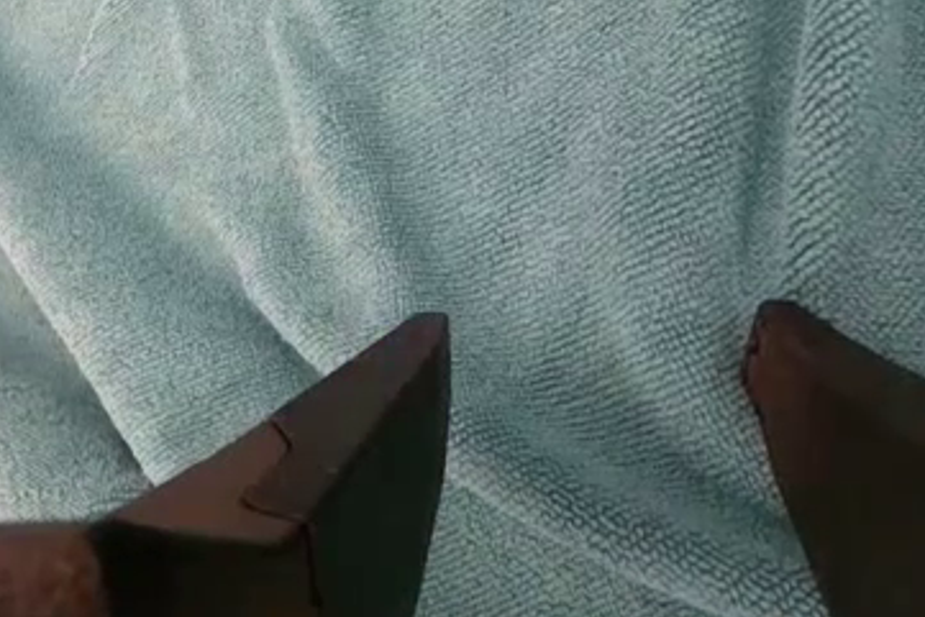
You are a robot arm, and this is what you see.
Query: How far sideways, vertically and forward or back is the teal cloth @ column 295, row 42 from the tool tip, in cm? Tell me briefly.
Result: 5.6cm left, 3.1cm up and 5.9cm forward.
